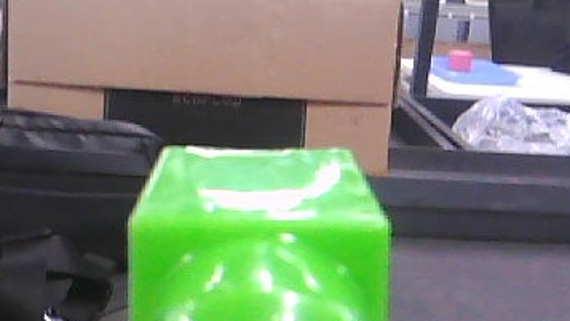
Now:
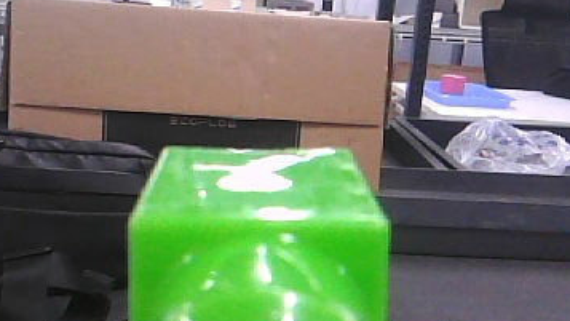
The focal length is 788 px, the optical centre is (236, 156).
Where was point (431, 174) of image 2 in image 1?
[439, 154]
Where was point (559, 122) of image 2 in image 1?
[568, 100]
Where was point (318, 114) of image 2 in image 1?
[324, 91]
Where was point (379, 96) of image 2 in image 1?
[386, 73]
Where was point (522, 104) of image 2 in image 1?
[530, 81]
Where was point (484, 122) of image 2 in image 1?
[492, 100]
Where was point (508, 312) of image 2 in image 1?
[517, 296]
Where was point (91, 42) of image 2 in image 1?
[92, 18]
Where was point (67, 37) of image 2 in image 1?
[67, 13]
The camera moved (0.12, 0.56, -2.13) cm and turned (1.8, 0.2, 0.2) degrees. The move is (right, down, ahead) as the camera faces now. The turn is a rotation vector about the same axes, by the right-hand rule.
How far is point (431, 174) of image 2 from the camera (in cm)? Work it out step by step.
Same point in image 1: (439, 154)
Lens distortion: small
Corrected for the turn = (439, 154) rotated by (-1.8, -0.2, -0.2) degrees = (436, 178)
Shift in x = 436 - 431 = 5 px, too small to triangulate
Depth by eye: about 125.6 cm
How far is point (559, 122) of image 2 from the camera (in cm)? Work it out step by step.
Same point in image 1: (568, 100)
Lens distortion: small
Corrected for the turn = (568, 100) rotated by (-1.8, -0.2, -0.2) degrees = (564, 124)
Shift in x = 564 - 559 = 5 px, too small to triangulate
Depth by eye: about 216.9 cm
